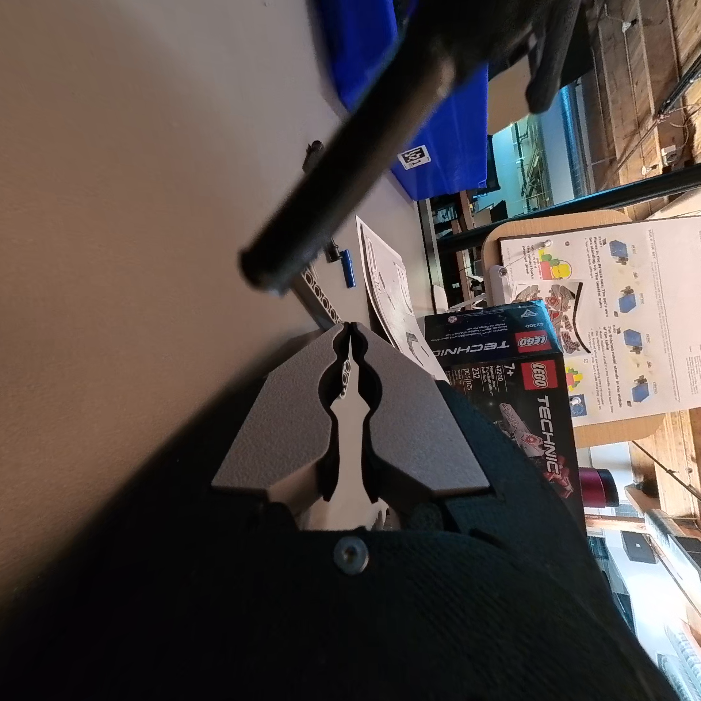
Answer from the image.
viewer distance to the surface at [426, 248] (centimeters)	50.5
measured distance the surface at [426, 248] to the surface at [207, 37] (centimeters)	43.9
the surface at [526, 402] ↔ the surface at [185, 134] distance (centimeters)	35.0
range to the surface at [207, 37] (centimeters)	11.0
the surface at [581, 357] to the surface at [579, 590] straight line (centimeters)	48.0
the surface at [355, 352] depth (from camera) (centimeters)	12.8
